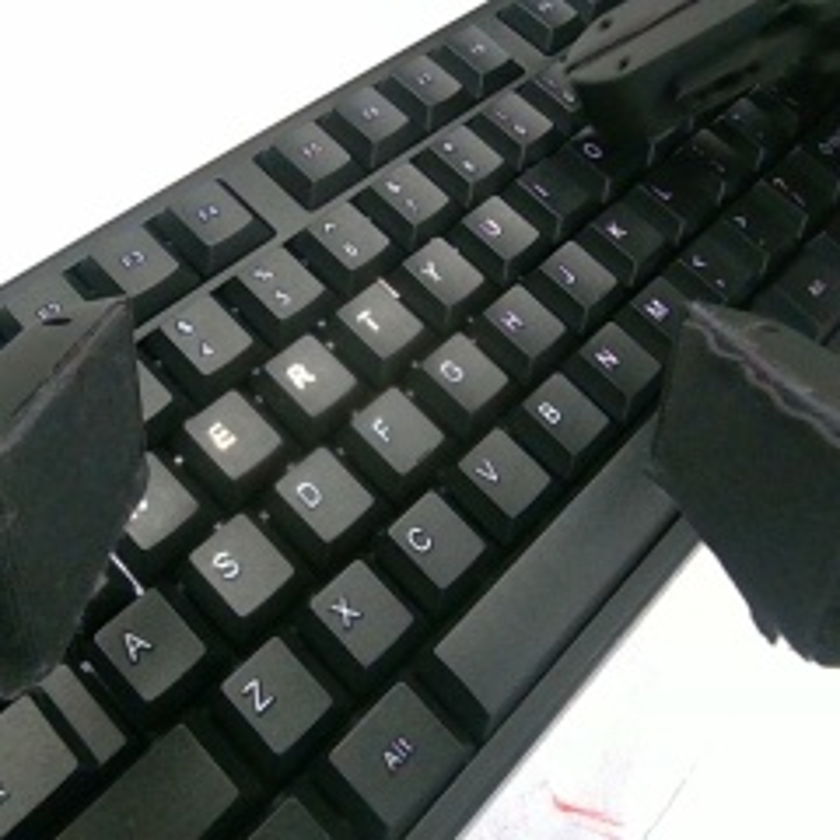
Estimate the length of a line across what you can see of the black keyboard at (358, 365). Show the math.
Real span ~ 13.0 cm
Edges: (232, 152), (559, 702)
Apparent span = sqrt((559 - 232)**2 + (702 - 152)**2) = 640 px
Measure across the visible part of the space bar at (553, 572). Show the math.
Real span ~ 1.5 cm
Edges: (530, 550), (594, 610)
Apparent span = sqrt((594 - 530)**2 + (610 - 550)**2) = 88 px
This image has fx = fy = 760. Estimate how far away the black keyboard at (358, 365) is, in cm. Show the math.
Distance = focal length * real span / apparent span = 760 * 13.0 / 640 = 15.4 cm
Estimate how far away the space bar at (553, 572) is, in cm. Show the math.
Distance = focal length * real span / apparent span = 760 * 1.5 / 88 = 13.0 cm
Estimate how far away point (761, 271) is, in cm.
17.4
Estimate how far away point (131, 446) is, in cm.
10.4
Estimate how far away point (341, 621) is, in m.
0.125
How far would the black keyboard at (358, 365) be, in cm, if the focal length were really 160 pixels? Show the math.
Distance = focal length * real span / apparent span = 160 * 13.0 / 640 = 3.2 cm
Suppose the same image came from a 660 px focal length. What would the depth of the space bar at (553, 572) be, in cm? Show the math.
Distance = focal length * real span / apparent span = 660 * 1.5 / 88 = 11.2 cm
